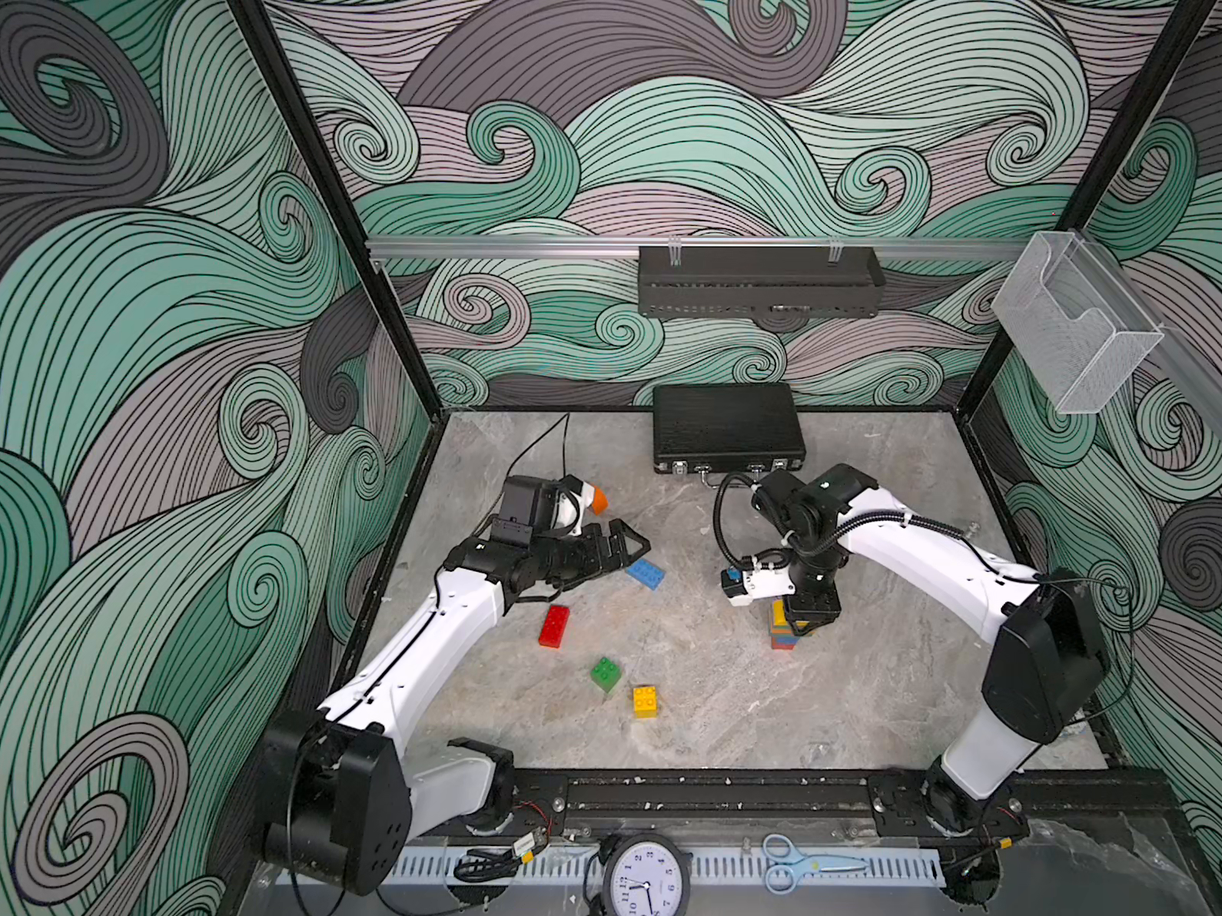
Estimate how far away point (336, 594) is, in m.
0.93
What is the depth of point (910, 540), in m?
0.53
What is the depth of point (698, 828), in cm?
73.6
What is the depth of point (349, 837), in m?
0.40
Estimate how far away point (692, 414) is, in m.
1.17
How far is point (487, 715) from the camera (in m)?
0.83
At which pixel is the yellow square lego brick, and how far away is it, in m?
(645, 699), 0.807 m
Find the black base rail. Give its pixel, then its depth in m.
(818, 790), 0.769 m
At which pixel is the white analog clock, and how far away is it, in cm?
(647, 877), 67.9 cm
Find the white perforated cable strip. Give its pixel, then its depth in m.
(733, 866), 0.711 m
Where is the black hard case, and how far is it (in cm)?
(694, 426), 112.6 cm
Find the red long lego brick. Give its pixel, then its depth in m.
(557, 617), 0.909 m
